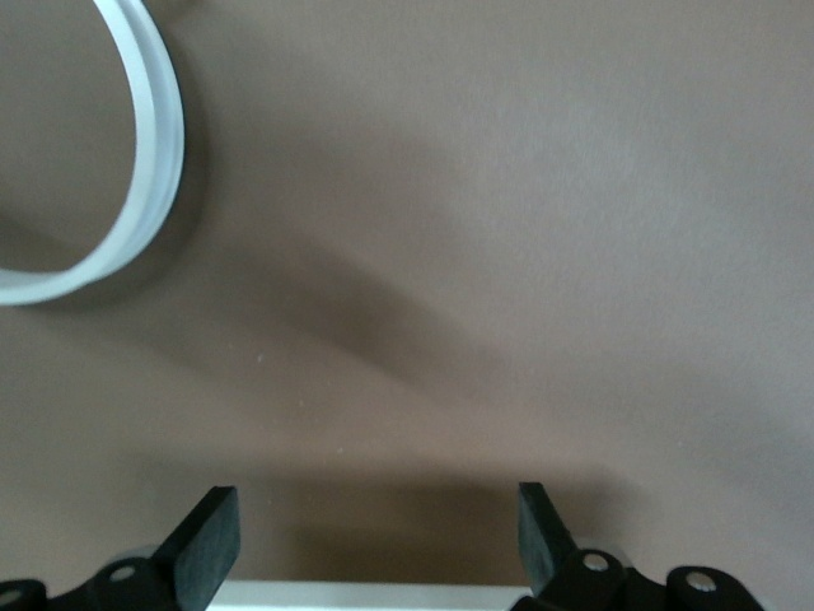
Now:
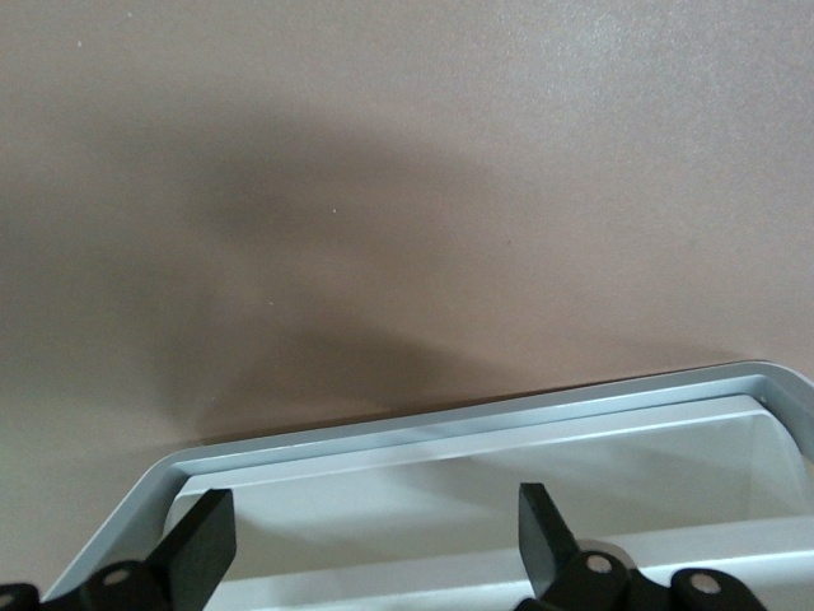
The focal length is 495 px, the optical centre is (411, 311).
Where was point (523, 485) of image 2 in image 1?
on the gripper
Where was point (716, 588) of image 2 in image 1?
on the gripper
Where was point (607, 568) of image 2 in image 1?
on the gripper
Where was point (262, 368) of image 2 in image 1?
out of view
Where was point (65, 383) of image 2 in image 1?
out of view
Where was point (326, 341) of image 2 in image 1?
out of view
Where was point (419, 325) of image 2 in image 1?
out of view
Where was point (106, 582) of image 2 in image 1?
on the gripper
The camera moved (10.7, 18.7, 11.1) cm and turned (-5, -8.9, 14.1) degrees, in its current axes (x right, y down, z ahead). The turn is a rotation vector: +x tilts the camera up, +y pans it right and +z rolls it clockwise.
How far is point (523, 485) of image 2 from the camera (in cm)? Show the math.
Same point in image 1: it moves with the camera, so can't triangulate
Depth by eye: about 14.5 cm
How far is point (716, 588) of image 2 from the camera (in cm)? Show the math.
Same point in image 1: it moves with the camera, so can't triangulate
Depth by eye: about 9.3 cm
